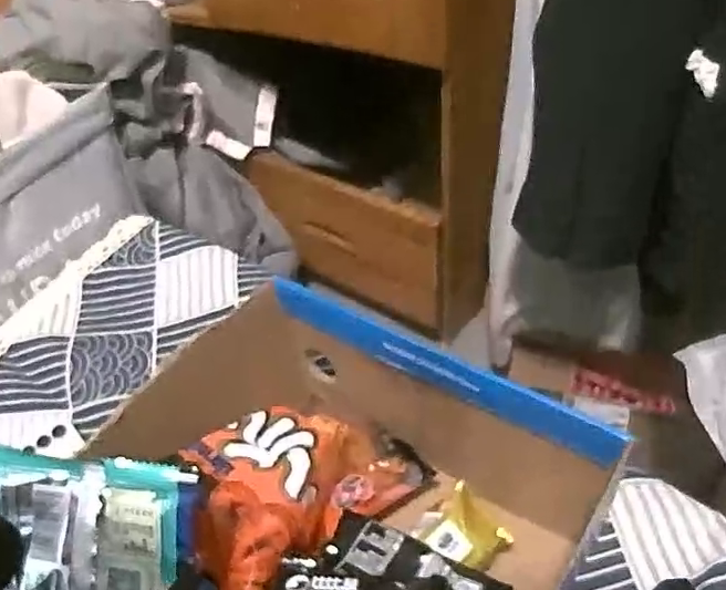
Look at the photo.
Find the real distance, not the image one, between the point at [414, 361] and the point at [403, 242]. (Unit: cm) ~54.0 cm
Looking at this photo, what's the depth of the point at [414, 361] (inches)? ~13.8 in
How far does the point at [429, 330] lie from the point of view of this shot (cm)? ~96.2 cm
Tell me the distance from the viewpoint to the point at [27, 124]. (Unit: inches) ~23.0 in
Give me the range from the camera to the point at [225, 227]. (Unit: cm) ~93.9 cm
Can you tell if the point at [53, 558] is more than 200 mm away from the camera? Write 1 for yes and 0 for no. 1
